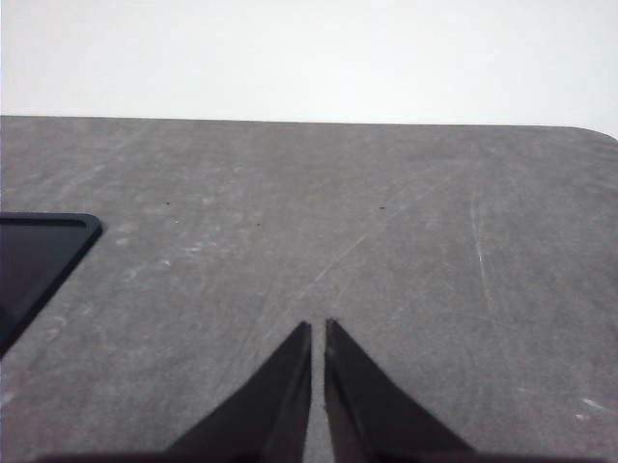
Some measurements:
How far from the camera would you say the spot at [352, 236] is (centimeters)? 41.3
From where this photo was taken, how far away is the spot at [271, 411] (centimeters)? 7.8
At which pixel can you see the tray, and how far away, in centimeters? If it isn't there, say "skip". [39, 255], 36.8 cm
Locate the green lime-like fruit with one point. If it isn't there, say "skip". skip
